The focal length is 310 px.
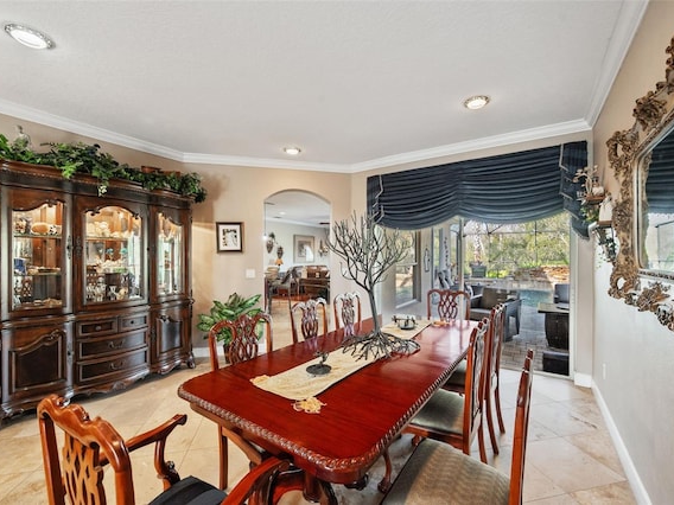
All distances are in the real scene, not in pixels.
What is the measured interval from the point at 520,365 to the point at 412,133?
2915 mm

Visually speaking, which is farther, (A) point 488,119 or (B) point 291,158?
(B) point 291,158

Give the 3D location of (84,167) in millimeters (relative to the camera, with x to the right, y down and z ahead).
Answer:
(-2197, -741, 2787)

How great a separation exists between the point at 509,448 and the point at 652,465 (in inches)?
30.6

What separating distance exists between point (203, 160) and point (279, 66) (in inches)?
91.4

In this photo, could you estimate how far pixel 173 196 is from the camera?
11.4 feet

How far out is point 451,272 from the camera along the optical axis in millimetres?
4101

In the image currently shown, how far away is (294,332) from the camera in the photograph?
2.46m

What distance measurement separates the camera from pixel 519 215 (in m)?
3.25

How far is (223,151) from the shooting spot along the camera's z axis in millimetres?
3873

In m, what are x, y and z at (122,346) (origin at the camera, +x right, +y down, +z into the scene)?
(-2.05, 0.91, 3.06)

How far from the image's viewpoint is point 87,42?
1918 millimetres

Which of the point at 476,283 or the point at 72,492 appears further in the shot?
the point at 476,283

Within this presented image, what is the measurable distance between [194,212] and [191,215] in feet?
0.75

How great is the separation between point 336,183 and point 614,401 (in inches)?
144

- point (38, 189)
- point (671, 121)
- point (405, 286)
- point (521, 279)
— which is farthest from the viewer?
point (405, 286)

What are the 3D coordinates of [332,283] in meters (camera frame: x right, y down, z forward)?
(-0.05, 0.45, 4.52)

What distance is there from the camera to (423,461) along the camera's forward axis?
135 centimetres

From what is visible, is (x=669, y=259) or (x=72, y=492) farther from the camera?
(x=669, y=259)

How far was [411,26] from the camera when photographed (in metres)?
1.75

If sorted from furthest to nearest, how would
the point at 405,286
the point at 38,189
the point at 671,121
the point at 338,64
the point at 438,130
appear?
1. the point at 405,286
2. the point at 438,130
3. the point at 38,189
4. the point at 338,64
5. the point at 671,121

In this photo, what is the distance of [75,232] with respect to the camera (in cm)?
281

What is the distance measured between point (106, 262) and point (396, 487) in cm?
322
